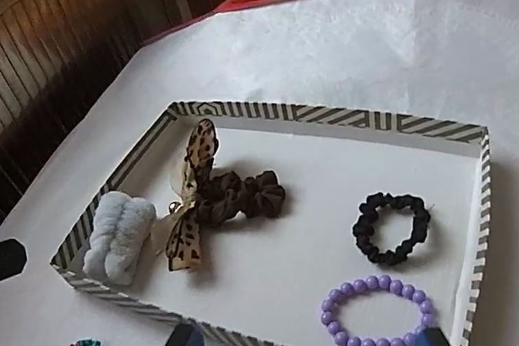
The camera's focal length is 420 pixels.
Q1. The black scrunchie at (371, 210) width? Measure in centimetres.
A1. 5.5 cm

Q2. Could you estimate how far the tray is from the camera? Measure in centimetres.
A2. 30.2 cm

